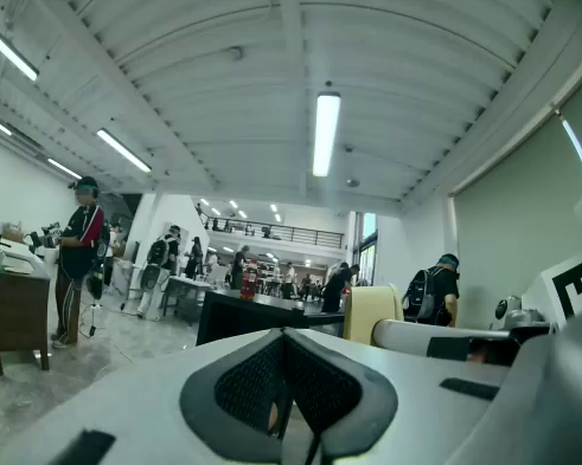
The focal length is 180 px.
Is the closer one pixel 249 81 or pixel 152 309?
pixel 249 81

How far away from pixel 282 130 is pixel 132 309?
3.934 metres

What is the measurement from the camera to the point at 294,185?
3457 mm

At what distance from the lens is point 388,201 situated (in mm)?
3392

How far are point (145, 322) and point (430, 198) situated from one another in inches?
200.02

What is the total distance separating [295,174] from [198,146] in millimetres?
1698

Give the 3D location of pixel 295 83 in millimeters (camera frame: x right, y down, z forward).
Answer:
(72, -1471, 1482)

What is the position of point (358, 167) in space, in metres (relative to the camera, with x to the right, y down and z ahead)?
(1.054, -1.012, 2.645)

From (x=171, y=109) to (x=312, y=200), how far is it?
278.2 cm

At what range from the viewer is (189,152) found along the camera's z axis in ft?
8.526

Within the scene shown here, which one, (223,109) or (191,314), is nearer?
(223,109)

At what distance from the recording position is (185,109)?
178.8cm

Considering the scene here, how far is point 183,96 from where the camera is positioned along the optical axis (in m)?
1.601

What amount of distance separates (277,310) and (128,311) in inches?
135.45

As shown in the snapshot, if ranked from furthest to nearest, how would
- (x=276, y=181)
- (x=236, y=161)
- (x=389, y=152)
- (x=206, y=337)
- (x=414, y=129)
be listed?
(x=276, y=181) → (x=236, y=161) → (x=389, y=152) → (x=414, y=129) → (x=206, y=337)

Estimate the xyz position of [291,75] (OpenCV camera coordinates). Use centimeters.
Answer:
(2.8, -150.2, 139.8)

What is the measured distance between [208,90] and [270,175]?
1.809m

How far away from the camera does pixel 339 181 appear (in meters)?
3.122

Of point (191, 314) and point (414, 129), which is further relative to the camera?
point (191, 314)

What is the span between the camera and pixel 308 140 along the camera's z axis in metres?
2.243

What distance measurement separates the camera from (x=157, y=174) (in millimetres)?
3406

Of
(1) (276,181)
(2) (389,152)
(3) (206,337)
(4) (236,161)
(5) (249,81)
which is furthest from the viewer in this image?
(1) (276,181)

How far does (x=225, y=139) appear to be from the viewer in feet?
7.690
